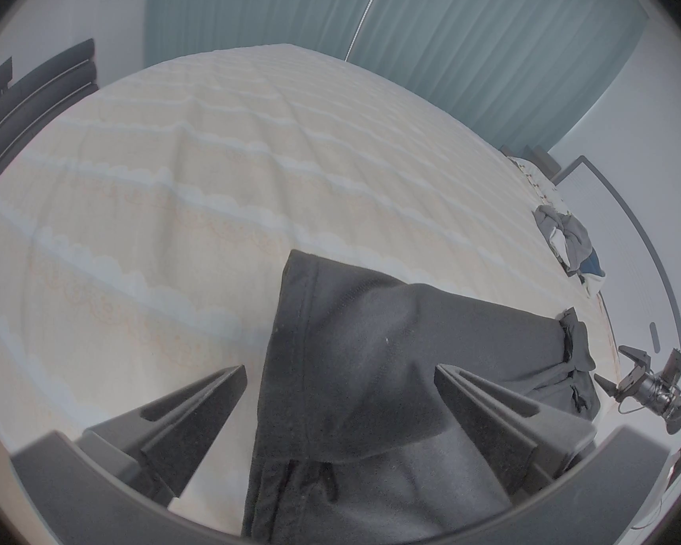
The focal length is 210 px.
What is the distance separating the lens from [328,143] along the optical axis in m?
0.214

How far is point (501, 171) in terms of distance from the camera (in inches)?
23.51

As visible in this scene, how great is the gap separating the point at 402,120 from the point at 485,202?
0.255m

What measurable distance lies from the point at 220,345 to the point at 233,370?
0.018m

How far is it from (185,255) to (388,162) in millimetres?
244

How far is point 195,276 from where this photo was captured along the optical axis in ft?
0.328

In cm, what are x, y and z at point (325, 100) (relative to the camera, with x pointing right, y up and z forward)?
(-2.6, 29.7, 29.0)

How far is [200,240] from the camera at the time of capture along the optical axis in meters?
0.111

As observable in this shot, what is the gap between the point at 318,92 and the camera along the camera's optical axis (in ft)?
1.001

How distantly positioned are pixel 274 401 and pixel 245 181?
152mm

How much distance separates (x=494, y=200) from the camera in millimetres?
358

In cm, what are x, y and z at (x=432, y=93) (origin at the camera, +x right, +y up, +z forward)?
(60.8, 117.0, 100.8)

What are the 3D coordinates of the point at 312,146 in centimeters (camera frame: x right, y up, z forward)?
(-3.1, 13.7, 20.1)

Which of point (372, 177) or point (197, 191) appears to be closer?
point (197, 191)

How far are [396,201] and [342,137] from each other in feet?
0.383

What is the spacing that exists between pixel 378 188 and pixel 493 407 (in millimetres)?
202

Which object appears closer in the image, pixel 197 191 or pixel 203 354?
pixel 203 354

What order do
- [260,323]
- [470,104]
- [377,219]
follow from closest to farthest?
[260,323], [377,219], [470,104]

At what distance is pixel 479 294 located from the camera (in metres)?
0.187

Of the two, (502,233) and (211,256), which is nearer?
(211,256)

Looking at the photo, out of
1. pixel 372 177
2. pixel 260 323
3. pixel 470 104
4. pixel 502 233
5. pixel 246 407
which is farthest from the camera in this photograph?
pixel 470 104

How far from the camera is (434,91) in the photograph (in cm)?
98.9

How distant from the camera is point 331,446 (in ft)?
0.268
